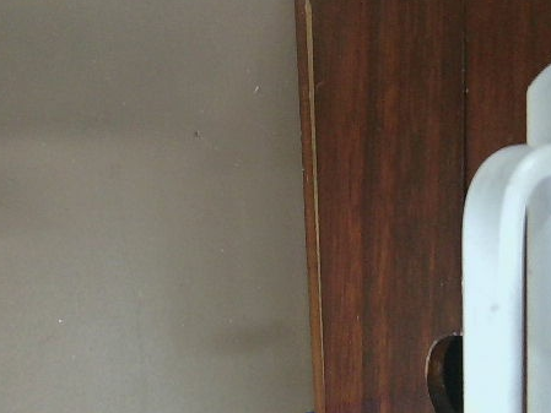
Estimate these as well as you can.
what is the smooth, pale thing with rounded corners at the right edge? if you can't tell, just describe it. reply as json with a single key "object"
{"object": "white rounded part, partly out of view"}
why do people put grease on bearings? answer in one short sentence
grease cuts down friction and wear so the bearing turns smoothly and lasts longer.
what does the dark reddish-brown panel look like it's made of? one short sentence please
it looks like it's made of wood, or something with a wood-grain finish.
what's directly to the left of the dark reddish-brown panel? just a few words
a flat greyish surface
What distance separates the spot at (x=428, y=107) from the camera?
Around 195 mm
